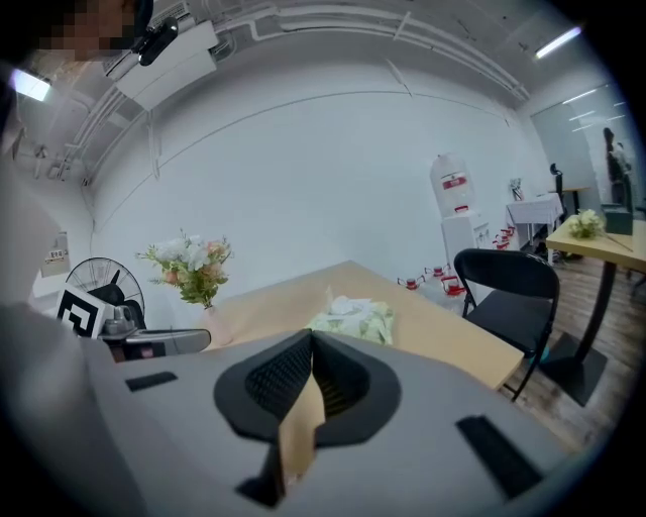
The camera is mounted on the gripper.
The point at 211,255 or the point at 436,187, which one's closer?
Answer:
For the point at 436,187 versus the point at 211,255, closer to the camera is the point at 211,255.
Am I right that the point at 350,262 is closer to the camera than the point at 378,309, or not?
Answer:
no
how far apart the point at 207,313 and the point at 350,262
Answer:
As the crow flies, the point at 207,313 to the point at 350,262 is 81.9 centimetres.
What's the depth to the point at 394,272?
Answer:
The distance between the camera and the point at 394,272 comes out to 107.3 centimetres.
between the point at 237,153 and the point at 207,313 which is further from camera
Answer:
Measured from the camera, the farther of the point at 237,153 and the point at 207,313 is the point at 237,153.
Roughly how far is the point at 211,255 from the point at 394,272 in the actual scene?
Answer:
The point at 211,255 and the point at 394,272 sit about 112.8 centimetres from each other.
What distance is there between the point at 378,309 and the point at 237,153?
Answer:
The direct distance between the point at 378,309 and the point at 237,153 works out to 132.9 centimetres.
